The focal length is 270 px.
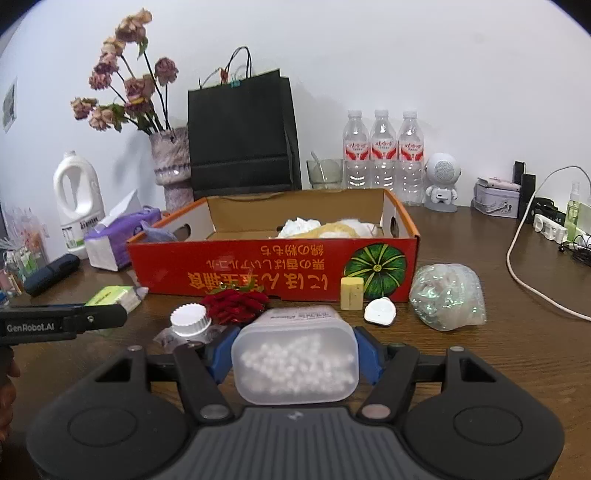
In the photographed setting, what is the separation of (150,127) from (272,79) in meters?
0.361

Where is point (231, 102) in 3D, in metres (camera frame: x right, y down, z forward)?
(-0.151, -0.373, 0.537)

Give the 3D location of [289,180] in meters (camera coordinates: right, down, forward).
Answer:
(-0.017, -0.185, 0.577)

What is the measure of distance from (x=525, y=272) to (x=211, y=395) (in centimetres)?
41.0

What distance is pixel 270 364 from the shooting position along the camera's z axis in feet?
0.345

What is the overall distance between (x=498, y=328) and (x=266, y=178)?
1.723ft

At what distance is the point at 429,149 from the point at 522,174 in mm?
263

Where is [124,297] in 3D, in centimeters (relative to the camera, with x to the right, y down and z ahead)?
(-14.6, 2.7, 19.9)

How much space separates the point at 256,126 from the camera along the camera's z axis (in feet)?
1.784

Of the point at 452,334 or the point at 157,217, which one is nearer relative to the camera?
the point at 452,334

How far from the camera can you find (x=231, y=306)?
0.229 meters

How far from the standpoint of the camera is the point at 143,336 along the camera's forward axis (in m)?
0.244

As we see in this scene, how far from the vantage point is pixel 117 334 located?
0.246 metres

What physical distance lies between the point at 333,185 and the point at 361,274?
41.1 cm

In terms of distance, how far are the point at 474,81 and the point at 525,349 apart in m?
0.629

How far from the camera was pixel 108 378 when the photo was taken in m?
0.065

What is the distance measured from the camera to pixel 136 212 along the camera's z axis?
45.2cm

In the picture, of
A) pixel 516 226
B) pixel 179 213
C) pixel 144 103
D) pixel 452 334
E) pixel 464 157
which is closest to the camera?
pixel 452 334

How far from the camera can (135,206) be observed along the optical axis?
0.453 metres

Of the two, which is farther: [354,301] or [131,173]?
[131,173]

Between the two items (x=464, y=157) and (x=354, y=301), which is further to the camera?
(x=464, y=157)

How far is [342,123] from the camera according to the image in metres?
0.595

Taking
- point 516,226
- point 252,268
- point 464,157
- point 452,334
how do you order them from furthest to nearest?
point 464,157 → point 516,226 → point 252,268 → point 452,334
